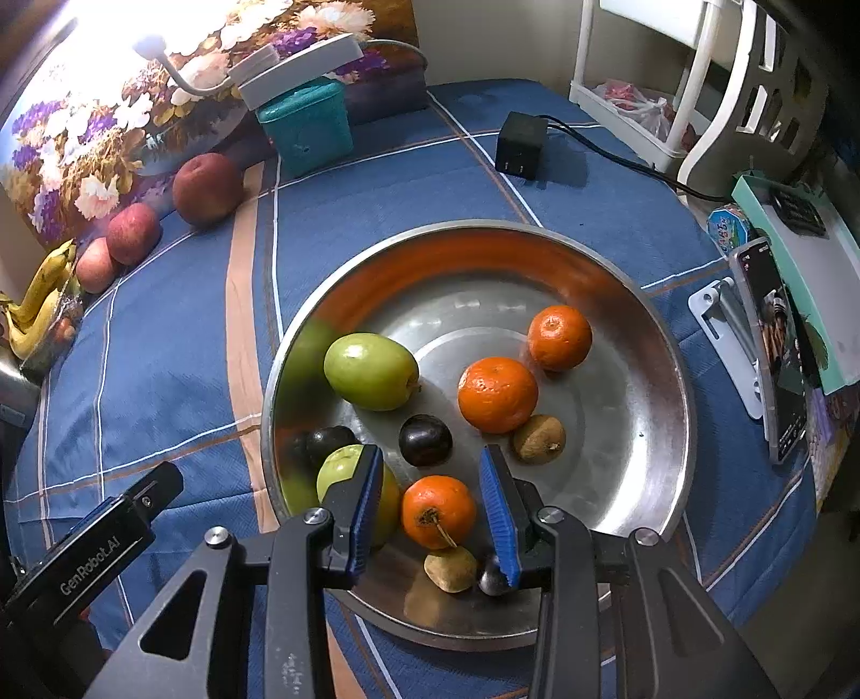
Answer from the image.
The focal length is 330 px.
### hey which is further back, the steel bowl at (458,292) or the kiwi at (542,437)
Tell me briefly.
The steel bowl is the farther one.

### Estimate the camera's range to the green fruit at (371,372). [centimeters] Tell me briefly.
15.5 centimetres from the camera.

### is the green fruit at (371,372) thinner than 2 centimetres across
no

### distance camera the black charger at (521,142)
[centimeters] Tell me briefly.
Approximately 21.2 centimetres.

